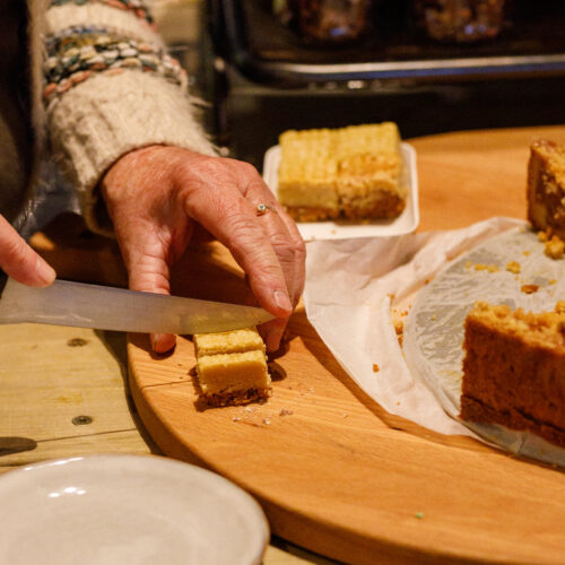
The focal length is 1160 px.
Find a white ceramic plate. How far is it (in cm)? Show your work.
Location: (356, 227)
Edge pixels: (275, 194), (418, 211)
Size in pixels = √((418 − 275)² + (211 − 194)²) = 144 px
True size ≈ 11.5 cm
Distance from the camera = focal length × true size ÷ size in pixels = 1160 × 11.5 ÷ 144 = 92.6 cm
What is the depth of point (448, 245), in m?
0.875
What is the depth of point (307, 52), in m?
1.071
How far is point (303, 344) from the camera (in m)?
0.778
